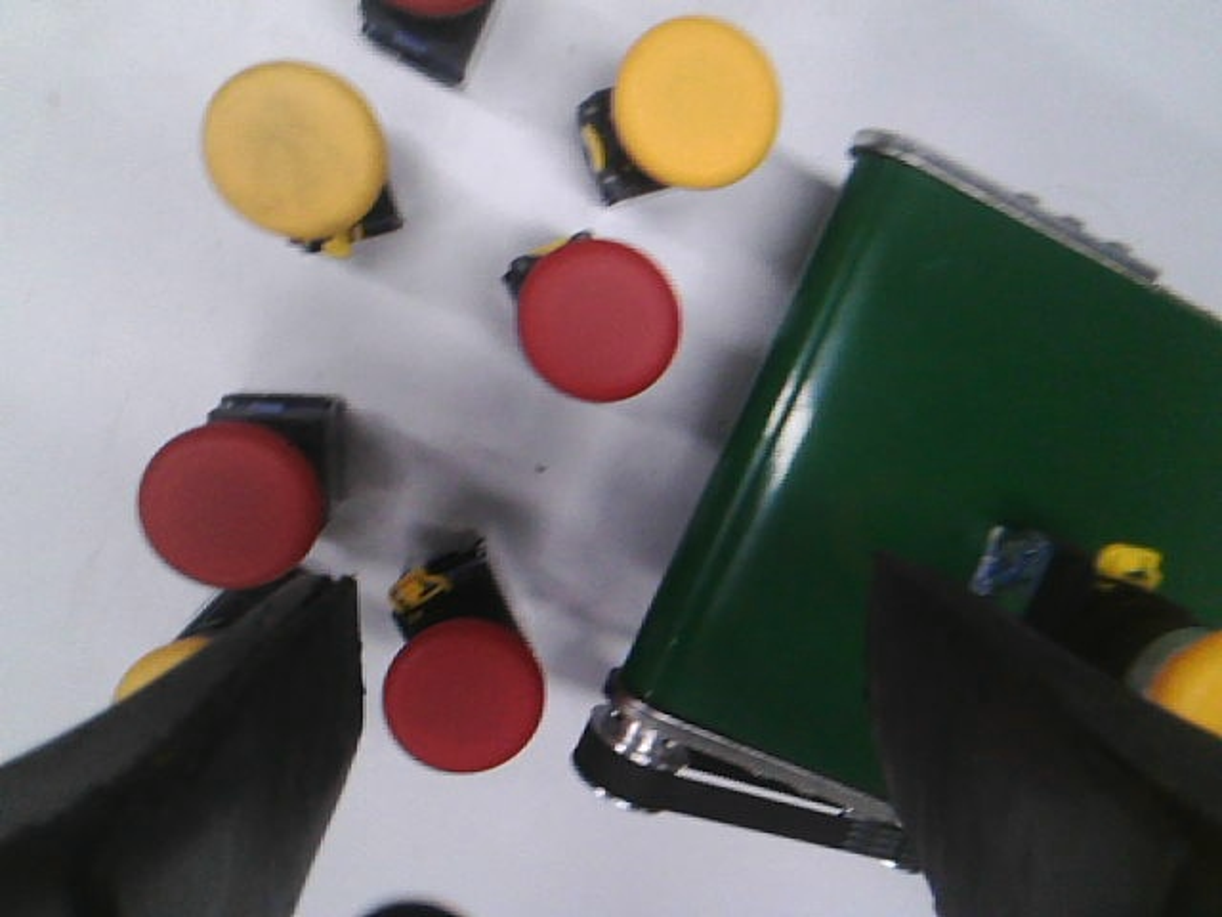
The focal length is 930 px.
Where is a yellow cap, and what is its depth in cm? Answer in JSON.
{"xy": [697, 94], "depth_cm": 21.3}
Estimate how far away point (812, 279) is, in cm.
23.3
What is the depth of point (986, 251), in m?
0.230
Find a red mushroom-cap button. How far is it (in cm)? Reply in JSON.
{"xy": [464, 686], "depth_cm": 22.2}
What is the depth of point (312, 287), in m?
0.277
